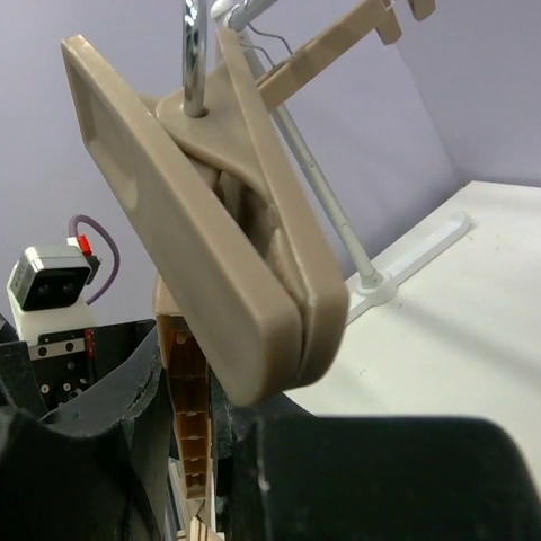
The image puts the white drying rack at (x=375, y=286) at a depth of 68.6 cm.
